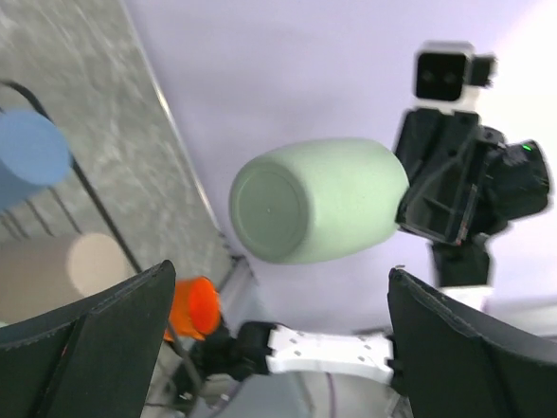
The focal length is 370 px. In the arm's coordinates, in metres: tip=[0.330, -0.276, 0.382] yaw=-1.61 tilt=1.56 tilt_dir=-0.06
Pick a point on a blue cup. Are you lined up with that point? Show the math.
Blue cup: at (32, 155)
Spot straight below the gripper: left of the picture
Offset right in the picture ≈ -0.028 m, ignoring height (the point only appears right of the landing spot because of the viewpoint)
Offset up in the picture ≈ 0.137 m
Picture right, in the arm's axes = (cos(yaw), sin(yaw)) = (cos(-1.61), sin(-1.61)) = (-0.039, -0.999)
Picture up, in the arm's axes = (-sin(yaw), cos(yaw)) = (0.999, -0.039)
Move = offset right × picture right + offset up × picture up = -0.028 × (-0.039, -0.999) + 0.137 × (0.999, -0.039) = (0.138, 0.023) m
Target = tip + move = (0.330, -0.276) + (0.138, 0.023) = (0.468, -0.253) m
Distance to move = √(0.138² + 0.023²) = 0.140 m
Lined up (within 0.02 m)? 0.140 ≥ 0.02, so no
